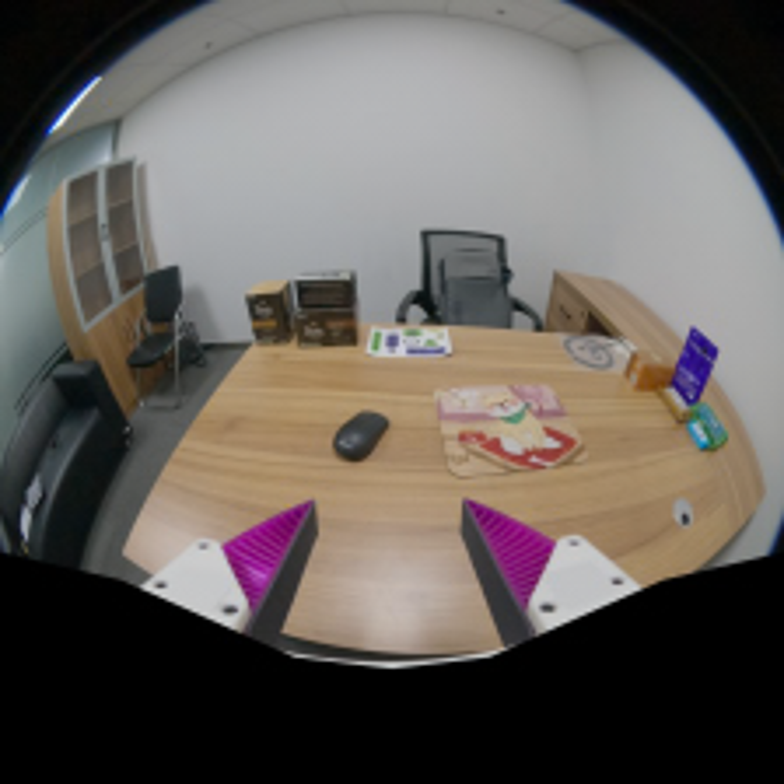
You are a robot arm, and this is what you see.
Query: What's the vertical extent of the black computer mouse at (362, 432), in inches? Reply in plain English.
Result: It's 1.1 inches tall.
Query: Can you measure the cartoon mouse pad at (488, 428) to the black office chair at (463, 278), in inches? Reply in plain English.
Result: Somewhere around 37.5 inches.
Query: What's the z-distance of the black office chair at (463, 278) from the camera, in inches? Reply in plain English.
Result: Roughly 49.7 inches from the viewpoint.
